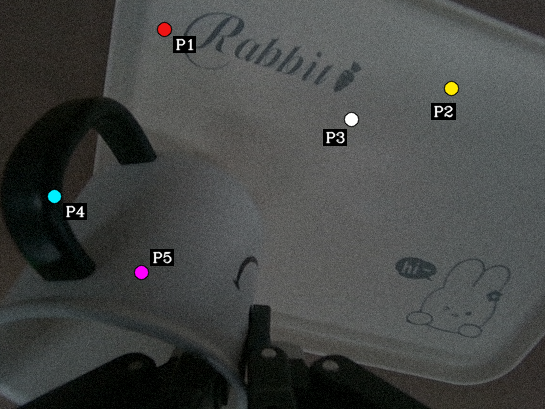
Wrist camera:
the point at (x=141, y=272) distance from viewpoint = 116 millimeters.
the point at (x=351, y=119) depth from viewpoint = 194 millimeters.
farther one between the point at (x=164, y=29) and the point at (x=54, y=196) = The point at (x=164, y=29).
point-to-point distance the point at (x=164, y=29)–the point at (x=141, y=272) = 118 millimeters.
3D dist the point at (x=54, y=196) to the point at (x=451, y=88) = 184 millimeters.
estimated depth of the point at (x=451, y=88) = 187 millimeters.
